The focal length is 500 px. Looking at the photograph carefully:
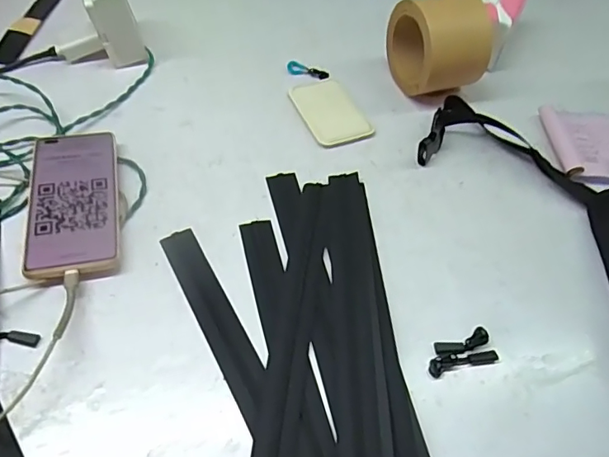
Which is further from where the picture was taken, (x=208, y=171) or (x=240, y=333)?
(x=208, y=171)

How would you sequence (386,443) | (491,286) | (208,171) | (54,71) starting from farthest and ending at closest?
(54,71) > (208,171) > (491,286) > (386,443)

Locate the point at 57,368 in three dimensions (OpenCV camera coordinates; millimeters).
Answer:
(-189, 107, 386)

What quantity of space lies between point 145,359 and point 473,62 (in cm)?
45.0

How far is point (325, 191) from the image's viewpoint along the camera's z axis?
1.655 ft

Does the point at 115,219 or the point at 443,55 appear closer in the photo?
the point at 115,219

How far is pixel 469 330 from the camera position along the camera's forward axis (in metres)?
0.419

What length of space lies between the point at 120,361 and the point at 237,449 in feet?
0.372

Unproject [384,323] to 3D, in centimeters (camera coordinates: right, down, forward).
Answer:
(6.7, 7.9, 41.8)

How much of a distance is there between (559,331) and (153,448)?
337 mm

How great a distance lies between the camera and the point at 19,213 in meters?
0.468

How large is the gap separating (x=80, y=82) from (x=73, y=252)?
25.3 cm

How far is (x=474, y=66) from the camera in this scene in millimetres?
559

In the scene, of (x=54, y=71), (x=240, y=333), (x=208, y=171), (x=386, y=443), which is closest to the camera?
(x=386, y=443)

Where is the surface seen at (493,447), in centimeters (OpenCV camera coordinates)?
(13.9, 16.0, 36.9)

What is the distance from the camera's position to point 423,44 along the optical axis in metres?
0.540

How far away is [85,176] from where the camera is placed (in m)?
0.480

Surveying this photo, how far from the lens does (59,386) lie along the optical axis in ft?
1.238

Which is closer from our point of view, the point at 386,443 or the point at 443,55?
the point at 386,443

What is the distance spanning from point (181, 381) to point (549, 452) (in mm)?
278

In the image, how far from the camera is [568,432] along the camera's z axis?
380 millimetres

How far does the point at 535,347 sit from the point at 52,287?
16.03 inches

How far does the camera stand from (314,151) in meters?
0.536
